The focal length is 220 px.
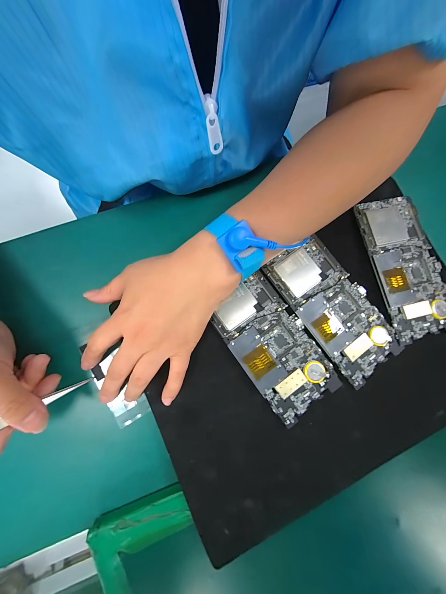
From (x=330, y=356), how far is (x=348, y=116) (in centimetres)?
20.4

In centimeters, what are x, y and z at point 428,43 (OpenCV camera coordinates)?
(12.5, -15.5, 13.5)

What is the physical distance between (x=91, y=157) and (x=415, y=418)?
39.9 centimetres

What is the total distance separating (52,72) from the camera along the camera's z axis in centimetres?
14.3

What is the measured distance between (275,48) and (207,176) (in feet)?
0.32

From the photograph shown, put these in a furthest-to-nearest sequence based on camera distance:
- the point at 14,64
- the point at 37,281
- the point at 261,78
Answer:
the point at 37,281
the point at 261,78
the point at 14,64

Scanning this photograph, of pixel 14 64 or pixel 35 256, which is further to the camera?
pixel 35 256

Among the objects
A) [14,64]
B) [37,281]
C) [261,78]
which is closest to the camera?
[14,64]

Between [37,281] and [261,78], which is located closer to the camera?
[261,78]

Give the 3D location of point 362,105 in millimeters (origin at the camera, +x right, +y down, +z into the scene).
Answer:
(106, -145, 167)

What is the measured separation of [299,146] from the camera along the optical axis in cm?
19.2

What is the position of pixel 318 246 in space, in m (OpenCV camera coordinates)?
(0.103, -0.054, 0.237)

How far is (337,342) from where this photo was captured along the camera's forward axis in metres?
0.22

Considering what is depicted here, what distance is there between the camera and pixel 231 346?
0.712 ft

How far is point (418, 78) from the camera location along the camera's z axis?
156 mm

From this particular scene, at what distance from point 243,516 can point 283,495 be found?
1.54 inches

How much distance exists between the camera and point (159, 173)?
0.18 m

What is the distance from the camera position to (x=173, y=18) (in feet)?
0.35

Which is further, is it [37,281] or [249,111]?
[37,281]

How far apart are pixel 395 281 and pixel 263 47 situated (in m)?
0.23

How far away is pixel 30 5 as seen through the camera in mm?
118

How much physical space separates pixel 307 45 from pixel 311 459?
33.2 cm

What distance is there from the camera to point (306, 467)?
0.20 metres
